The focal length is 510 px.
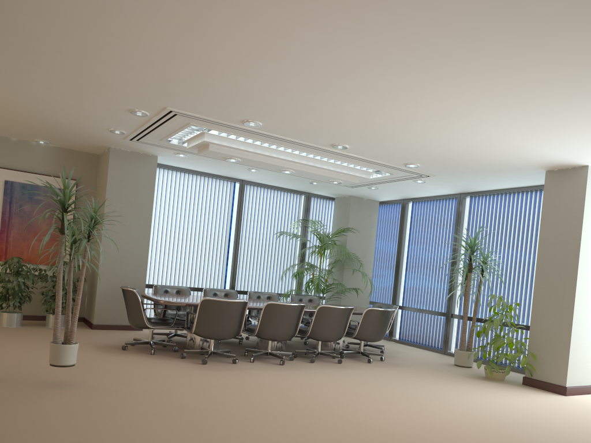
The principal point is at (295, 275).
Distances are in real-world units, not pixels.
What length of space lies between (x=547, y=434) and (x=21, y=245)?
27.0 feet

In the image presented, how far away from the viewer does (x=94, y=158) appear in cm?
916

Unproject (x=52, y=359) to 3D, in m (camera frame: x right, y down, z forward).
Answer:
(-2.23, 0.77, 4.68)

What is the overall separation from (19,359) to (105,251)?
3044 mm

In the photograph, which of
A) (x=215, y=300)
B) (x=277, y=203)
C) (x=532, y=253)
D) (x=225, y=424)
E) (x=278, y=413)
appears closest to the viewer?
(x=225, y=424)

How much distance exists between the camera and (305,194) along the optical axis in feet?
36.7

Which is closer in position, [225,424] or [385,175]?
[225,424]

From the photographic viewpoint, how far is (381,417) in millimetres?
4773

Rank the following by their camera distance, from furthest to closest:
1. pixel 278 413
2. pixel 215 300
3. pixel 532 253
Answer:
pixel 532 253 > pixel 215 300 > pixel 278 413

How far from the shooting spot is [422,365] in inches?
317

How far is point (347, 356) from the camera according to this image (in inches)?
322

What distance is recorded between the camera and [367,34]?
3.68 meters

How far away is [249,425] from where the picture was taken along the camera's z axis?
4124 mm

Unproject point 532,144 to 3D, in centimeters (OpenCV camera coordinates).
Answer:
(279, -154, 598)

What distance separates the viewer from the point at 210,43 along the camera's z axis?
409 centimetres

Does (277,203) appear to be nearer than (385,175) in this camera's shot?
No

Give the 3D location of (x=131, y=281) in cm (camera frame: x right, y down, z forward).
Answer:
(-281, 10, 871)

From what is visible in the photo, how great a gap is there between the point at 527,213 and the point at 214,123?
5.34 meters

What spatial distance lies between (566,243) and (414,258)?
3.99 meters

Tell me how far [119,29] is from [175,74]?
2.94 ft

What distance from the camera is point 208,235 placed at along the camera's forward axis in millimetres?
10171

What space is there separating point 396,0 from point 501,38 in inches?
34.6
